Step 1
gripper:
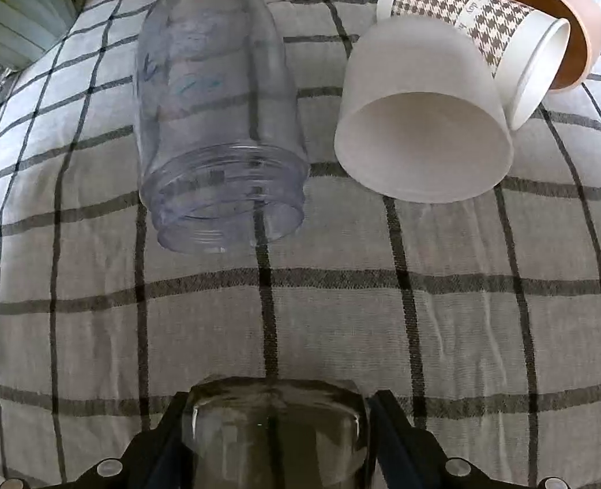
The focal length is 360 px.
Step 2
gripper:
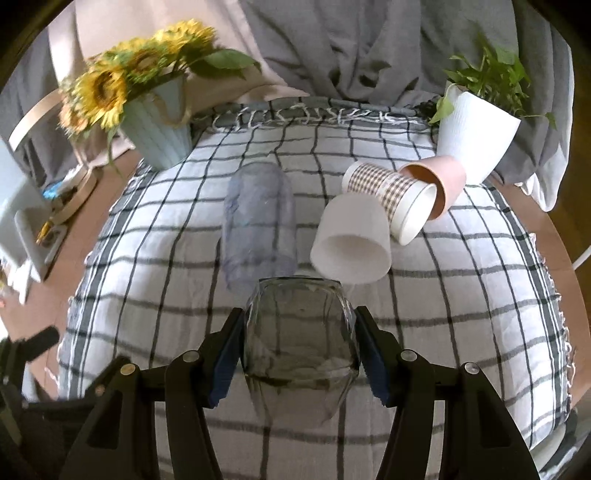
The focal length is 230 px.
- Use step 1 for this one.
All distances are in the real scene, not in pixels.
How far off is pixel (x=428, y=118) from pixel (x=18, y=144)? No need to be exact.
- They're about 28 cm apart.
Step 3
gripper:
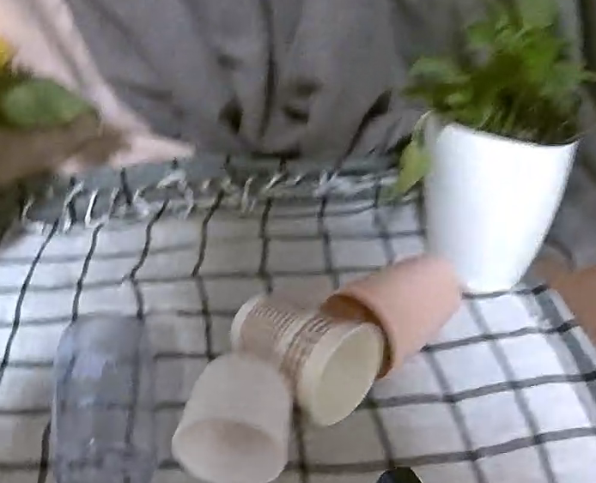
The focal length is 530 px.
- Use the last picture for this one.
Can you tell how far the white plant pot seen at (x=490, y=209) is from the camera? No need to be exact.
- Maybe 42 cm.
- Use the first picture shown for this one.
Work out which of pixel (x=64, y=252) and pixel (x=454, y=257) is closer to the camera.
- Pixel (x=454, y=257).
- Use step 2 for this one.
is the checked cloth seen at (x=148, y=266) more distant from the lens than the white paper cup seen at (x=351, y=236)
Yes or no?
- Yes.
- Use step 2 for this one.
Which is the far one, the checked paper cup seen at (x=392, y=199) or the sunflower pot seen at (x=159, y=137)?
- The sunflower pot, I'd say.
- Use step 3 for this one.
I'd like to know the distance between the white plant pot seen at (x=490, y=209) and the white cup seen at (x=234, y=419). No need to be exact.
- It comes to 28 cm.
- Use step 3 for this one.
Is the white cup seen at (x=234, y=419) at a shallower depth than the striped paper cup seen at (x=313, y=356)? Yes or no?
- Yes.
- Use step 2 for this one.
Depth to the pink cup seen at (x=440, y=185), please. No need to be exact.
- The pink cup seen at (x=440, y=185) sits about 20 cm away.
